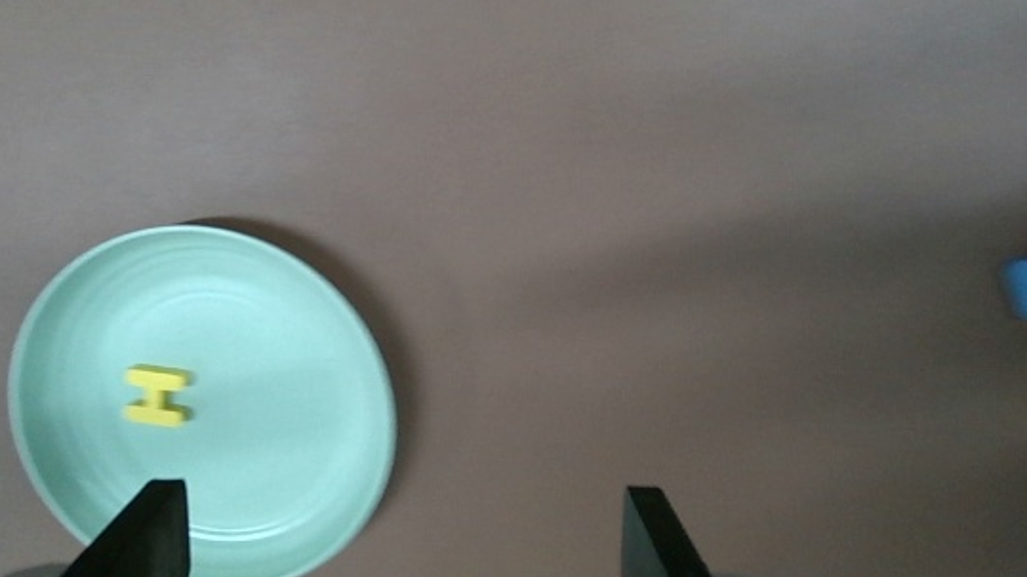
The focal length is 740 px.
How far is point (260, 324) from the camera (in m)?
0.386
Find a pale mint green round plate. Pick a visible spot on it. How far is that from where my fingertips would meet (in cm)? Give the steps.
Where the fingertips would meet: pixel (407, 523), depth ≈ 16.4 cm
Pale mint green round plate: pixel (284, 446), depth ≈ 39.6 cm
Forward = object depth − fingertip depth = 39.6 − 16.4 = 23.2 cm
Right of the fingertips ≈ -8.1 cm
Down from the fingertips ≈ 4.7 cm
Total distance = √(forward² + right² + down²) = √(23.2² + (-8.1)² + 4.7²) = 25.0 cm
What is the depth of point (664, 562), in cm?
12.0
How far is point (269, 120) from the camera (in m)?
0.371
